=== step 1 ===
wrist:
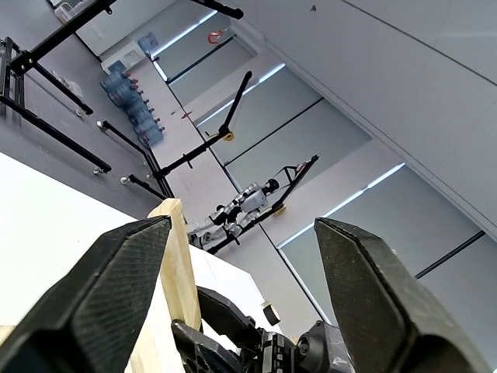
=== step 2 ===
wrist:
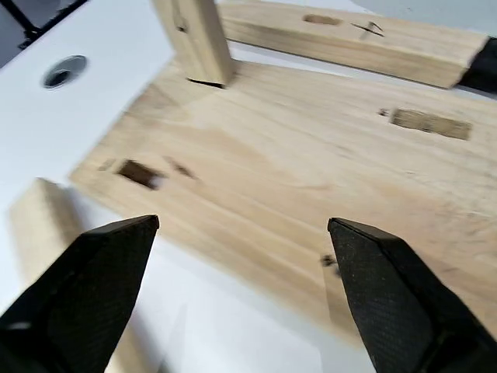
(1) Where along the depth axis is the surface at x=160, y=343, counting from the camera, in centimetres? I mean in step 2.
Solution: 12.2cm
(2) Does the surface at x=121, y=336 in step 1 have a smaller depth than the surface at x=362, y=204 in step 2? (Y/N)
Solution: Y
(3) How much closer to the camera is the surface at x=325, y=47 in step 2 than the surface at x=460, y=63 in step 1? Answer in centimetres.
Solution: 147.6cm
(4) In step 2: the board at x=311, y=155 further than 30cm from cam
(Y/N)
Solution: N
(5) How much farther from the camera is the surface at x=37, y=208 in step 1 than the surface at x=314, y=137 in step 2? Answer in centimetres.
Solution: 20.3cm
